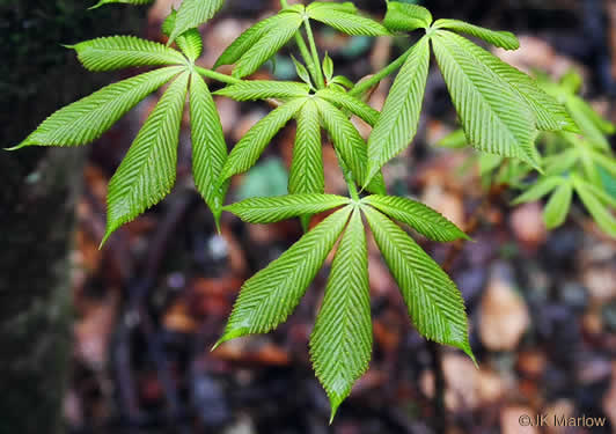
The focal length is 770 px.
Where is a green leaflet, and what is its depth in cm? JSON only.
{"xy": [345, 317], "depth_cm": 41.9}
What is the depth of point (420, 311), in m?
0.42
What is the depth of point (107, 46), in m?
0.44
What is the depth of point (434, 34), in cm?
43.0
